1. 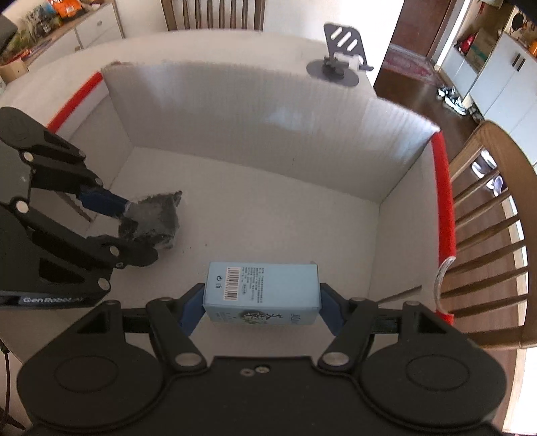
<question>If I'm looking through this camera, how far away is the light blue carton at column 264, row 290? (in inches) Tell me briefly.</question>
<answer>That's 5.2 inches.</answer>
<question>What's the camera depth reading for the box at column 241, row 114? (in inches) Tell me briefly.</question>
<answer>I'd estimate 7.1 inches.</answer>
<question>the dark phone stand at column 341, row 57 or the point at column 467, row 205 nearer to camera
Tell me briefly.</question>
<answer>Looks like the dark phone stand at column 341, row 57.</answer>
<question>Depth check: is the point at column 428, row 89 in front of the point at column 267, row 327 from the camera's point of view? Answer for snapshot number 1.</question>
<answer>No</answer>
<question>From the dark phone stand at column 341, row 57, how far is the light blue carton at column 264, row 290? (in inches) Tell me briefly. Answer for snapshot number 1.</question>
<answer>Roughly 12.2 inches in a straight line.</answer>
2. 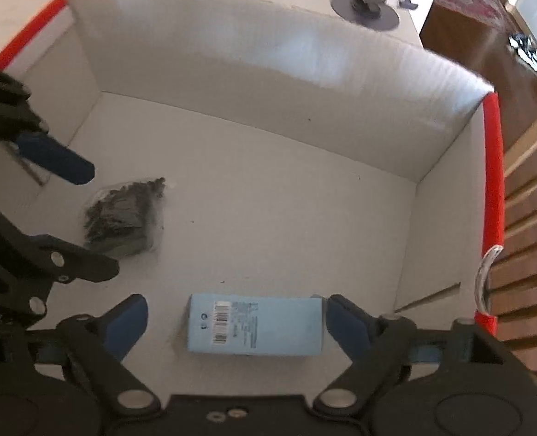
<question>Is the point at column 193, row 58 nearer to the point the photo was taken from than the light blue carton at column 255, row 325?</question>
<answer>No</answer>
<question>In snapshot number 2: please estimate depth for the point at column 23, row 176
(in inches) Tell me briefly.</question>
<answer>About 7.9 inches.</answer>
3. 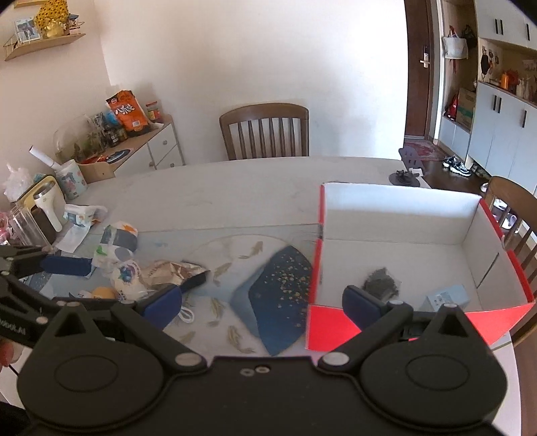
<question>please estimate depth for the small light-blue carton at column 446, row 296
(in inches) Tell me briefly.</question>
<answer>Looks like 10.3 inches.</answer>
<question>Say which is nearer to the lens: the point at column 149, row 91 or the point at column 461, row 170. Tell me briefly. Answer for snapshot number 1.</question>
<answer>That would be the point at column 149, row 91.</answer>
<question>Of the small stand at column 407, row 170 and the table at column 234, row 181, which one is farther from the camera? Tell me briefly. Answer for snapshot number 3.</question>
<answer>The more distant is the table.</answer>
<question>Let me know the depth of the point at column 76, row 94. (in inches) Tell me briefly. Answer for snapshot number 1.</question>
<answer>Around 5.6 inches.</answer>
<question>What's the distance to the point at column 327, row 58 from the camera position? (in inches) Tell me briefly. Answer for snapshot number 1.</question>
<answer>12.6 inches or so.</answer>
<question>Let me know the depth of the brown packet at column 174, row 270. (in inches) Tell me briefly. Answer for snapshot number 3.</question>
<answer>13.1 inches, roughly.</answer>
